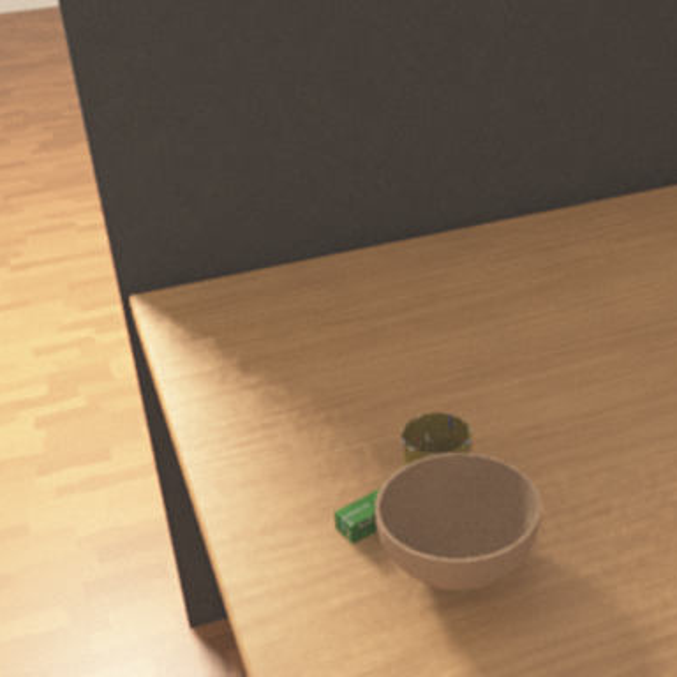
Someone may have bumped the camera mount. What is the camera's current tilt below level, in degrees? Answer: 31°
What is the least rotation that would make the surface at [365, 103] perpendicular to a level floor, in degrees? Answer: 0°
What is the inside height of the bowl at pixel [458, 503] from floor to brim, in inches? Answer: 2.5 inches
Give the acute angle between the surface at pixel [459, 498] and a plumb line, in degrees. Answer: 35°
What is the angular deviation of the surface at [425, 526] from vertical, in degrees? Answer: 49°
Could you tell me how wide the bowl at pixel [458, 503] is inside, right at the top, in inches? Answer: 5.1 inches
